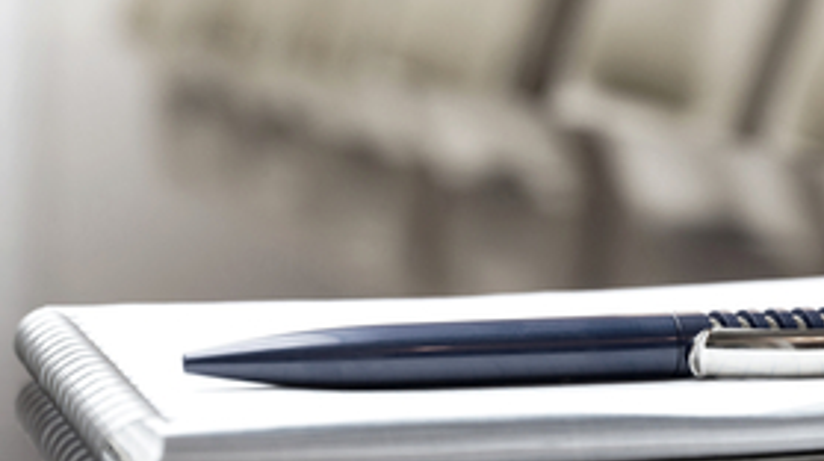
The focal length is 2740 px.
The width across the spiral binding works out to 1.1 centimetres.
As far as I can tell, the spiral binding is 48.0 centimetres from the camera.
The notepad near <601, 424> and the pen near <598, 347> are 2.5 centimetres apart.
